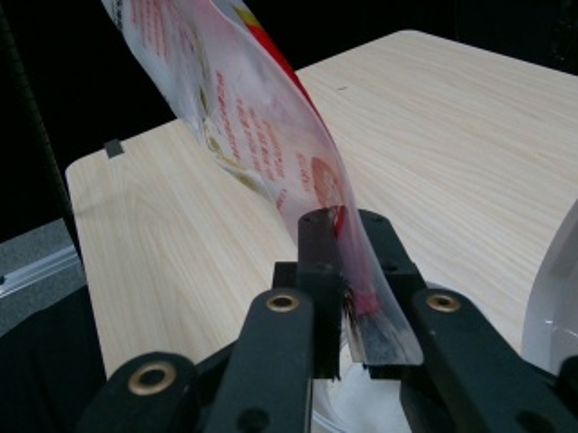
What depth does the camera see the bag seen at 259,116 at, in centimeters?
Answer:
about 11.5 cm
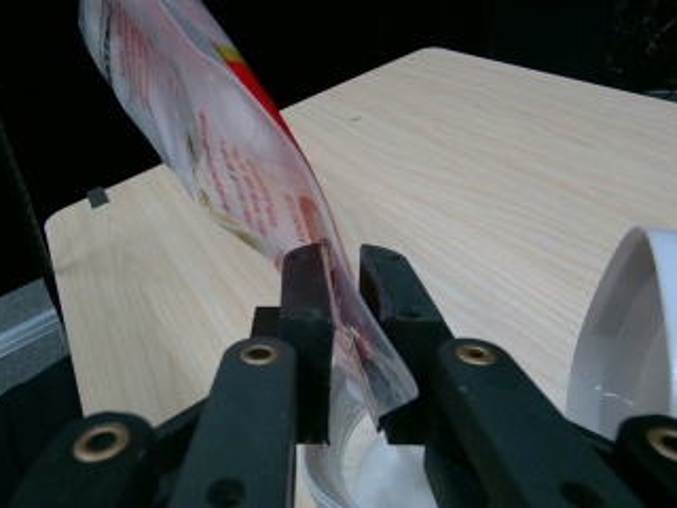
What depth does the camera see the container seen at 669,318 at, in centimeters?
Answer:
about 8.8 cm
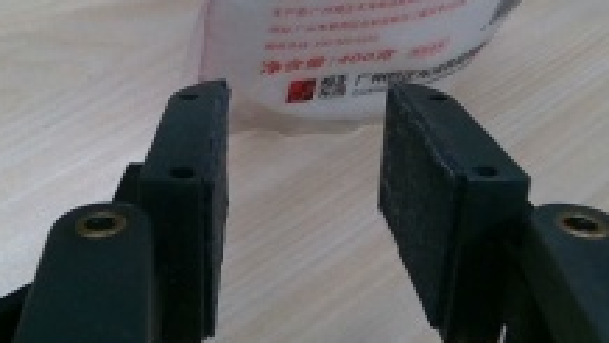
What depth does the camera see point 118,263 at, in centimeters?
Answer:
about 6.7 cm
